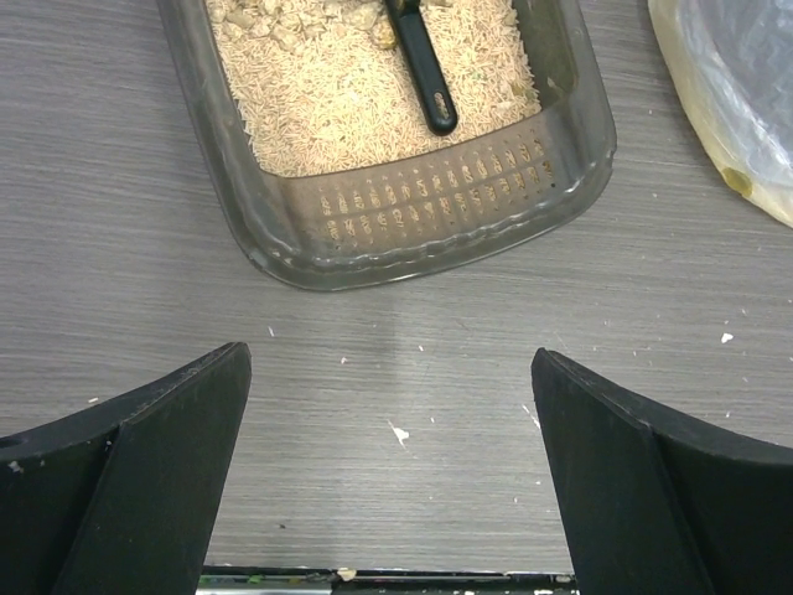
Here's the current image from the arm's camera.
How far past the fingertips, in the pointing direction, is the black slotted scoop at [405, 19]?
0.282 m
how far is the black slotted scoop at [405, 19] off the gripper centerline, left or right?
right 0.007 m
